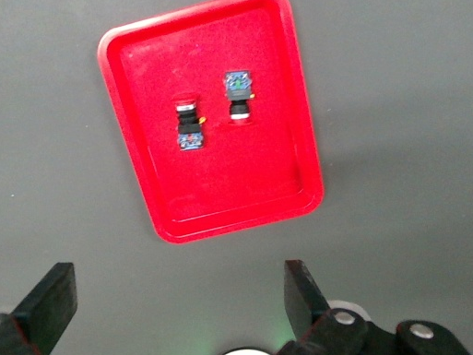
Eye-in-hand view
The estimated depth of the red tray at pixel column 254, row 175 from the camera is 561 mm.
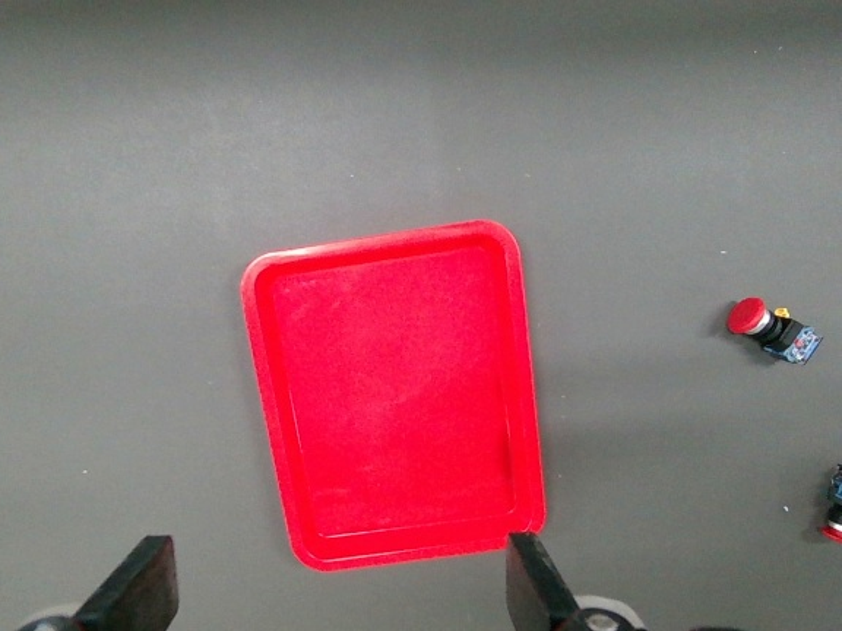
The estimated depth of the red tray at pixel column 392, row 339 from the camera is 574 mm.
